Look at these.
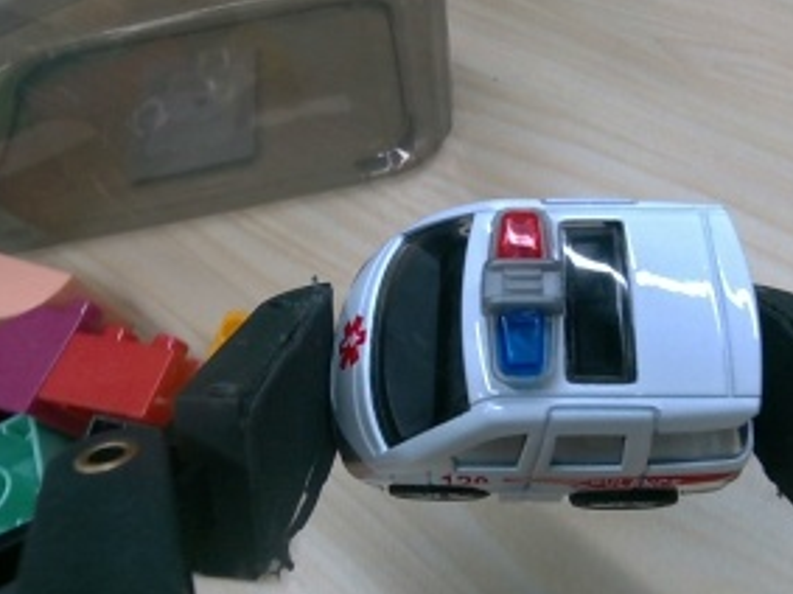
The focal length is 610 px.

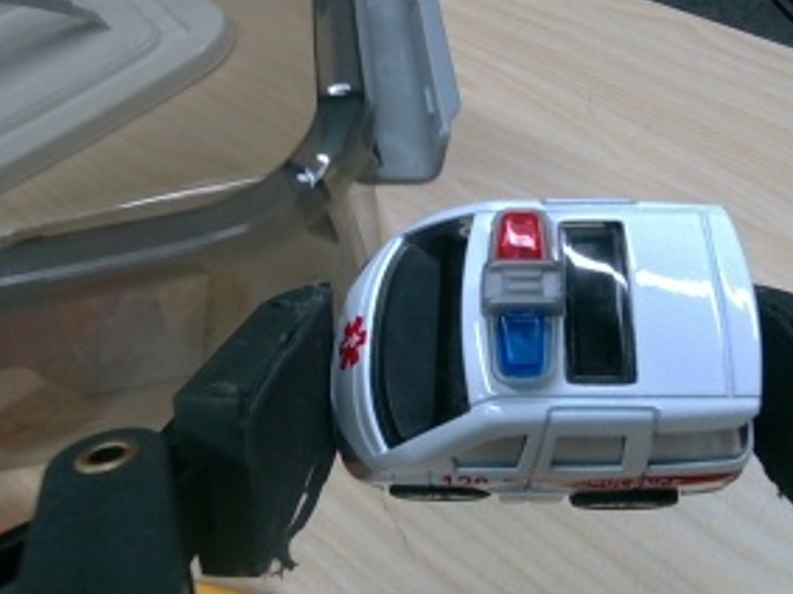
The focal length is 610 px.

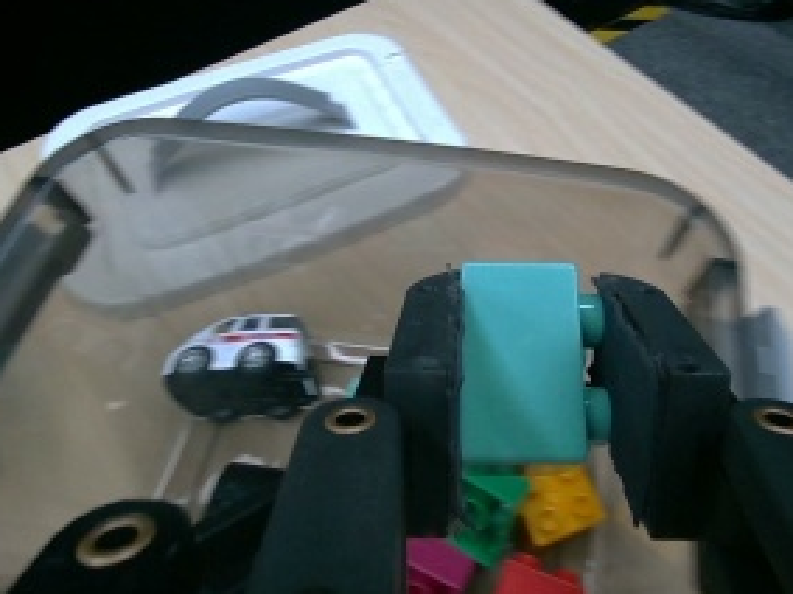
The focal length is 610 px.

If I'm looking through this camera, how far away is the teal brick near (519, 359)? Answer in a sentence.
That's 9.5cm.
